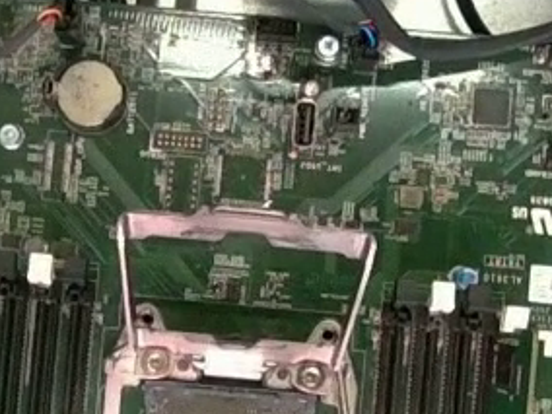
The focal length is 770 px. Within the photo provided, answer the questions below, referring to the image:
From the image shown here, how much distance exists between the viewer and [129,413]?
0.226 metres

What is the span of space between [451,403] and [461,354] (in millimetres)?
15

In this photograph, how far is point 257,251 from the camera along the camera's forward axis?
0.236 metres

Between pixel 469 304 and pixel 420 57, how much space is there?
0.073 m

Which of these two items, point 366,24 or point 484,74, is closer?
point 366,24

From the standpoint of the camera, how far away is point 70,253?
232 mm

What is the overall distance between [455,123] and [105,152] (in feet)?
0.354

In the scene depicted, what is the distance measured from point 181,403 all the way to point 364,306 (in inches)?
2.46

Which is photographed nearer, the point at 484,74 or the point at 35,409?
the point at 35,409

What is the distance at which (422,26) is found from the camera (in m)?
0.261

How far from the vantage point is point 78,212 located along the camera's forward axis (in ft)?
0.768

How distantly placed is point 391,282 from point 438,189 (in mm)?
32

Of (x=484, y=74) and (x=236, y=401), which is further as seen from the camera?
(x=484, y=74)

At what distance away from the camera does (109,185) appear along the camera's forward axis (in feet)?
0.773

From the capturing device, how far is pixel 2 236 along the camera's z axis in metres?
0.231

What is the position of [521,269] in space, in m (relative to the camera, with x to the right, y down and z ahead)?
(0.075, 0.019, 0.240)

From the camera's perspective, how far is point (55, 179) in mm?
235

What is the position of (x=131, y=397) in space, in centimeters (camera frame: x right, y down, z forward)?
(-4.4, 5.7, 22.6)

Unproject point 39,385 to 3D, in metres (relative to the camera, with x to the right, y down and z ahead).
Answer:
(-0.071, 0.054, 0.225)

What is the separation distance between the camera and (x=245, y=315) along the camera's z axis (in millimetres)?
233
